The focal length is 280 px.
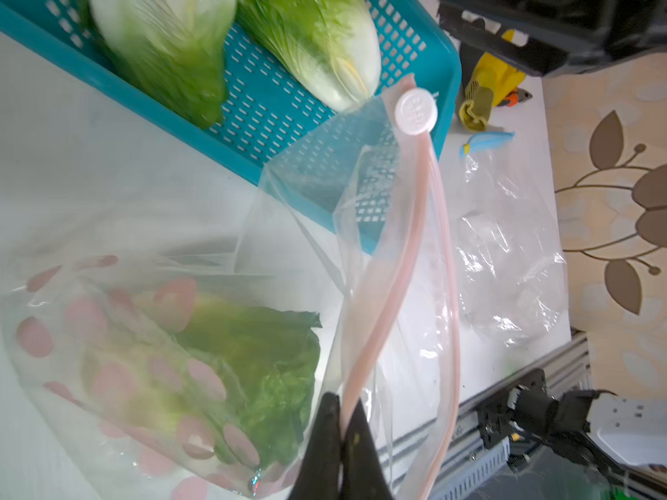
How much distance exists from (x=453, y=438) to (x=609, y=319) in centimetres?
49.0

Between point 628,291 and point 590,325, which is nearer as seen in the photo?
point 628,291

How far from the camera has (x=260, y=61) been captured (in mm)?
324

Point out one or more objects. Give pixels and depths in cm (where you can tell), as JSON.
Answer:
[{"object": "basket", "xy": [272, 108], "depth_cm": 32.8}, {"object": "bag", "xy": [398, 268]}]

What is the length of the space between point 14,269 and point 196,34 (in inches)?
8.74

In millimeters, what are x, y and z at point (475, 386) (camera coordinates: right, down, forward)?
(238, 214, 460)

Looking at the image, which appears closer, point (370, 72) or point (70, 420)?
point (70, 420)

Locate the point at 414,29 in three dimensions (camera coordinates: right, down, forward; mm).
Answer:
(100, -254, 339)

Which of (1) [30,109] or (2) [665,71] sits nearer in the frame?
(1) [30,109]

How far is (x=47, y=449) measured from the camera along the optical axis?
230mm

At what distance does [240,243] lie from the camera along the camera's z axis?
30.3 centimetres

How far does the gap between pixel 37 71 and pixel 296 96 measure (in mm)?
230

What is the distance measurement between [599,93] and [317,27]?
2.241 ft

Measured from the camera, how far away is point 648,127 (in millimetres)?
529

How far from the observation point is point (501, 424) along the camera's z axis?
46.4 cm

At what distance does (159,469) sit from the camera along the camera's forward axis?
0.830 ft

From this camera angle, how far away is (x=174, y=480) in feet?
0.84

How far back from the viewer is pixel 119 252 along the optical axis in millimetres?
257
